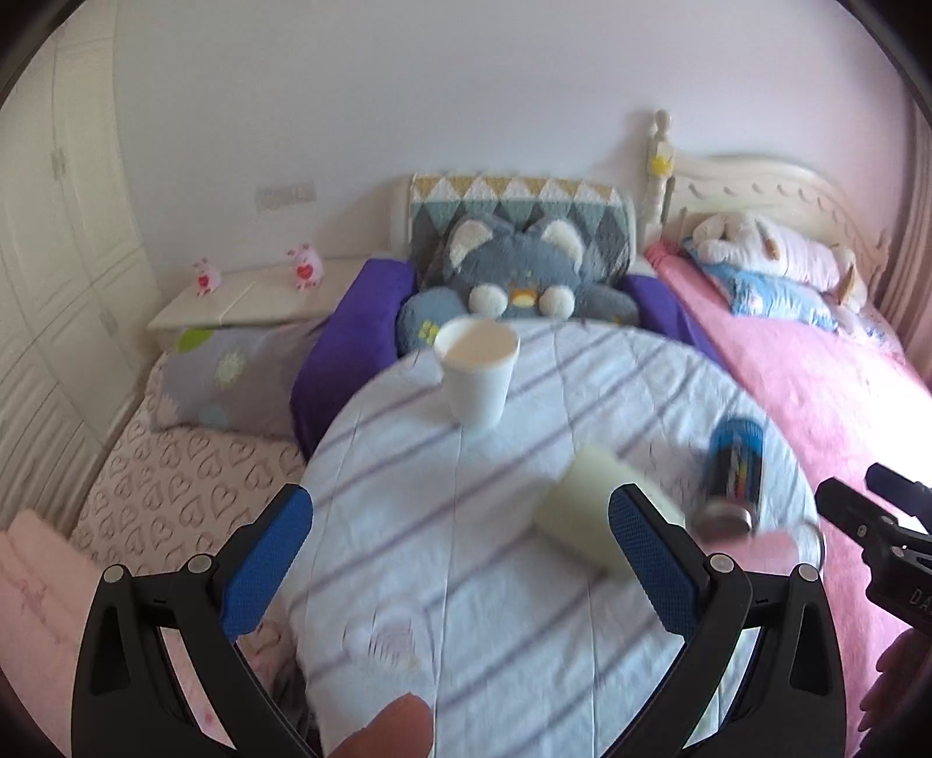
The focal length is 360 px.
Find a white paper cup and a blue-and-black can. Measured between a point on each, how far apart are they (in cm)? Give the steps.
White paper cup: at (477, 351), depth ≈ 33.2 cm
Blue-and-black can: at (729, 514), depth ≈ 21.3 cm
Gap across the image ≈ 24.1 cm
Depth gap = 33.2 - 21.3 = 11.9 cm
Total distance = sqrt(gap across the image^2 + depth gap^2) = sqrt(24.1^2 + 11.9^2) = 26.9 cm
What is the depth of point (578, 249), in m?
0.913
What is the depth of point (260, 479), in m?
0.789
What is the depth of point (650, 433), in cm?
34.3
